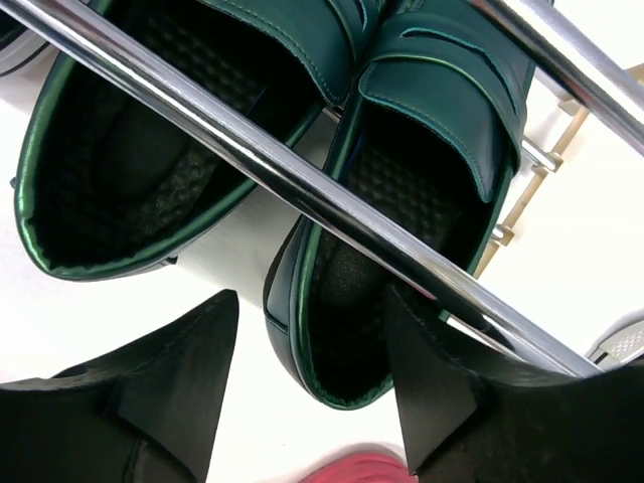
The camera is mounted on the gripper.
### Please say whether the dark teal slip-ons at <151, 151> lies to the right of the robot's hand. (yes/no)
No.

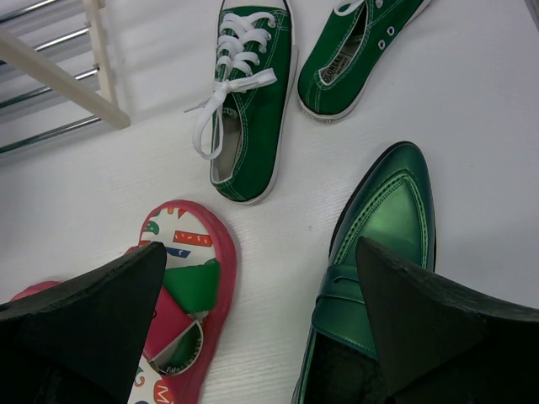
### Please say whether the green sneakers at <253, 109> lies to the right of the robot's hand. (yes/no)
No.

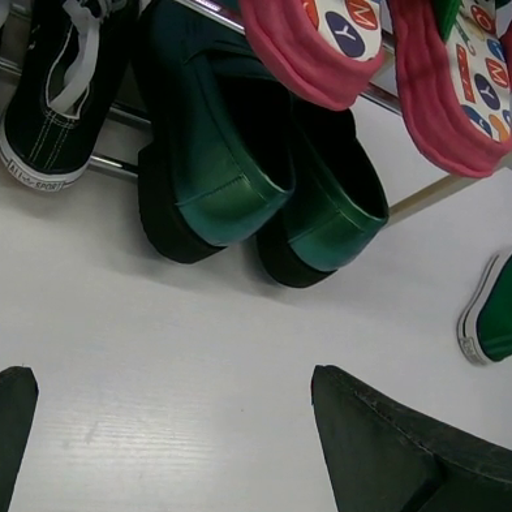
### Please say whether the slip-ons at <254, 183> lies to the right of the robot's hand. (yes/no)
Yes.

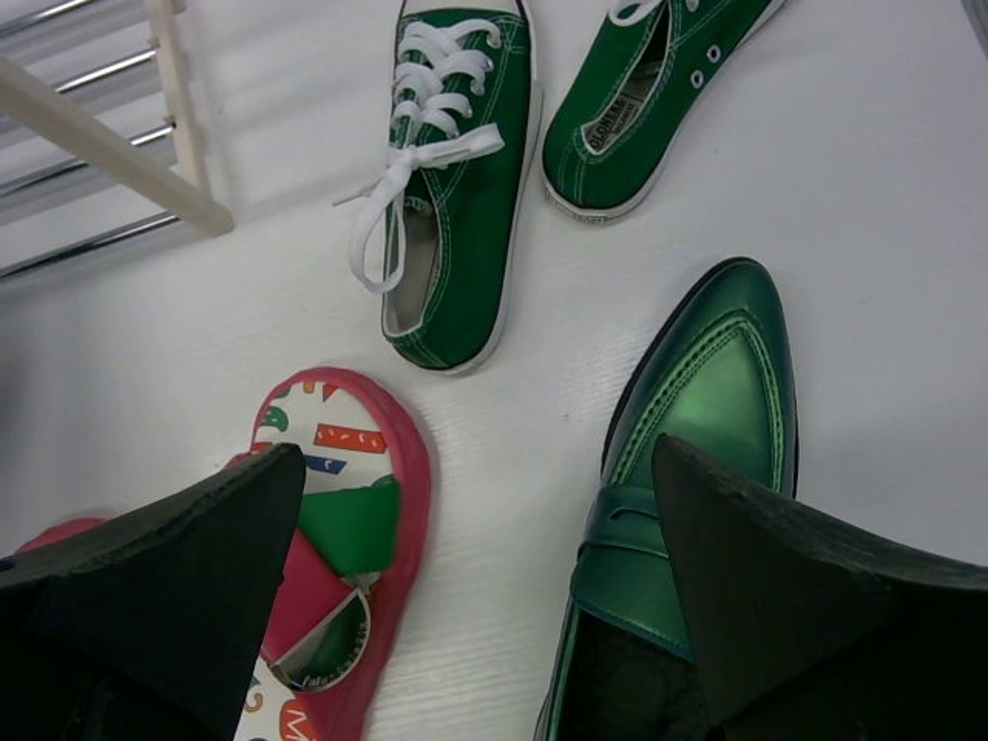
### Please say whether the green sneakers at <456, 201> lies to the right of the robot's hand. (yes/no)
No.

